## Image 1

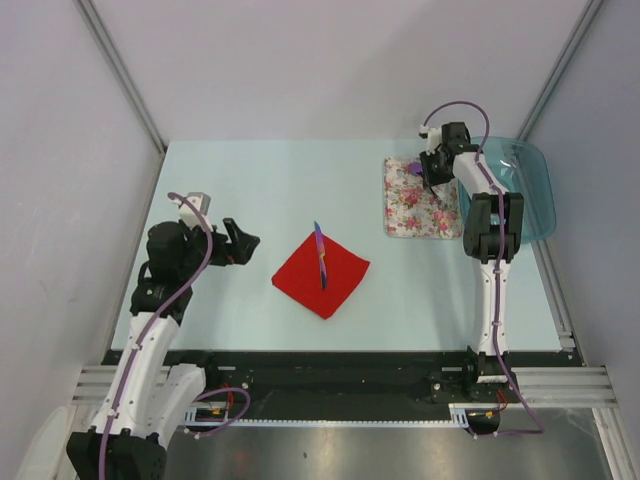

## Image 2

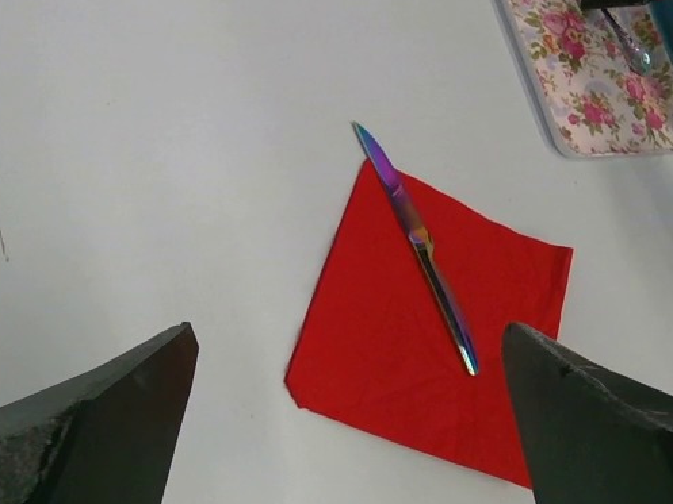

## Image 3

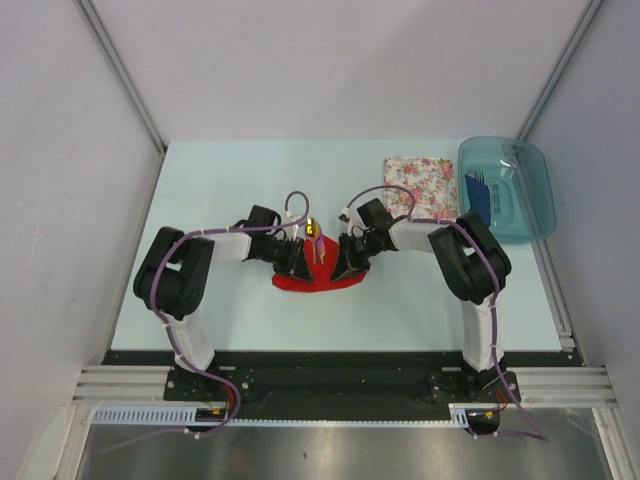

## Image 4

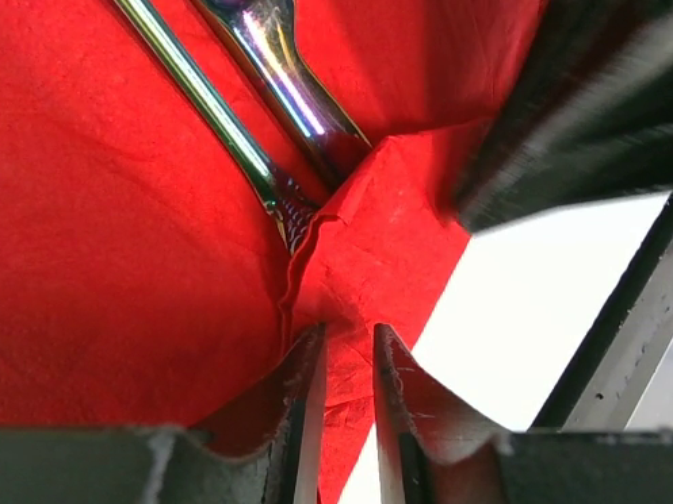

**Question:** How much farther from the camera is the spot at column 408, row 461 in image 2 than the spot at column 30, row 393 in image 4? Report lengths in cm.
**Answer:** 25.2cm.

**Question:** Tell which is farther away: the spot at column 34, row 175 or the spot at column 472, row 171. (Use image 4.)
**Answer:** The spot at column 472, row 171.

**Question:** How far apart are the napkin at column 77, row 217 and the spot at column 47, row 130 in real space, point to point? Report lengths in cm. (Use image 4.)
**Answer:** Approximately 1.6cm.

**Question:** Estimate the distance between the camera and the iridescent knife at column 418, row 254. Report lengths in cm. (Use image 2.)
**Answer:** Approximately 40.5cm.

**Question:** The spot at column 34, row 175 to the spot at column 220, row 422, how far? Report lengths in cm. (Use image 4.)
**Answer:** Approximately 5.4cm.

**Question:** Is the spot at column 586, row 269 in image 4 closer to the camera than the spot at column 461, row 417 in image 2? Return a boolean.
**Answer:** True

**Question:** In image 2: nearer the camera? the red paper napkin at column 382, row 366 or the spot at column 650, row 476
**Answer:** The spot at column 650, row 476.

